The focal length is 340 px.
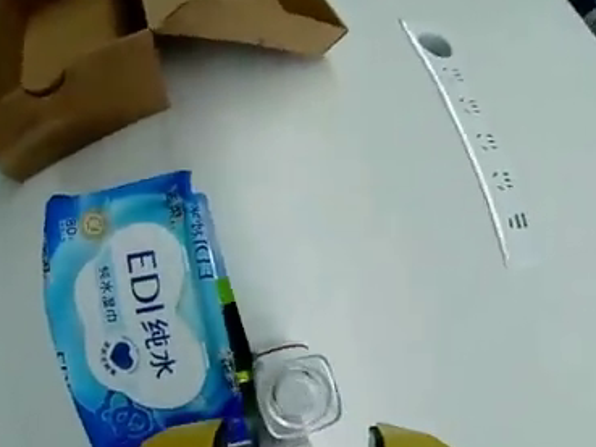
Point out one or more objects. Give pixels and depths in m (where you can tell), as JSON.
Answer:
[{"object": "shoe box", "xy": [113, 20], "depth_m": 0.280}, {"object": "blue pack", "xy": [141, 318], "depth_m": 0.176}, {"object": "table", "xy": [412, 221], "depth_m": 0.259}, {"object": "small clear plastic cup", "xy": [296, 391]}, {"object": "white power strip", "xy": [469, 125], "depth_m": 0.298}]

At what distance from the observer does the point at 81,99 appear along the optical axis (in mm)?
193

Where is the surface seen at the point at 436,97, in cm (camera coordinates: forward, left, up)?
(30.1, -13.5, 12.7)

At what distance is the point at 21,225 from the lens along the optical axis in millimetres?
216

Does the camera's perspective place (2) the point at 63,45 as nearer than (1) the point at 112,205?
No

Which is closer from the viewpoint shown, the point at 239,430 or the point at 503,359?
the point at 239,430

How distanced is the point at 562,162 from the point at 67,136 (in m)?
0.499

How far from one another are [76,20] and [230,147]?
268 mm

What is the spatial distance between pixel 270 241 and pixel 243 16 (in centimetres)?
15.9

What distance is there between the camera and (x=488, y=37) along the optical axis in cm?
35.5

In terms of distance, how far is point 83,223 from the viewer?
0.180 metres

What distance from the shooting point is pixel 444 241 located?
258mm

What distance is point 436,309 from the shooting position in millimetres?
242

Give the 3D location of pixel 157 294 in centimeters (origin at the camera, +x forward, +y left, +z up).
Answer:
(18.2, 8.1, -3.9)

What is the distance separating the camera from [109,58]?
177 mm

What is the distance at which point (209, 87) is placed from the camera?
0.884 ft

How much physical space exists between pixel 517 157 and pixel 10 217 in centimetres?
48.2

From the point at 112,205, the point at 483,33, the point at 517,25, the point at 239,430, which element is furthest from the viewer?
the point at 517,25
